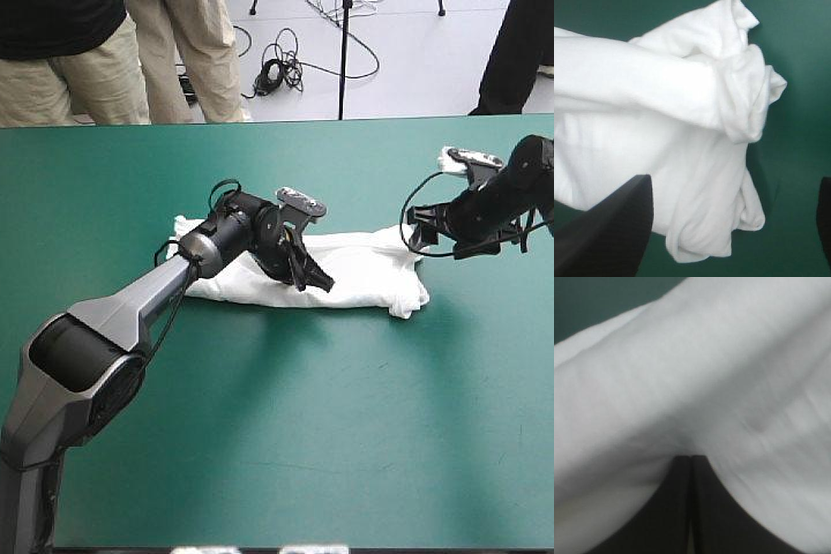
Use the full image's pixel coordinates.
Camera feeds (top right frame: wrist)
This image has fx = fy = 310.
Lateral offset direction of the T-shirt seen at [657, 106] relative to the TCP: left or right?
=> left
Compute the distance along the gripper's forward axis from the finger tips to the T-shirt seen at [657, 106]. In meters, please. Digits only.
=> 0.061
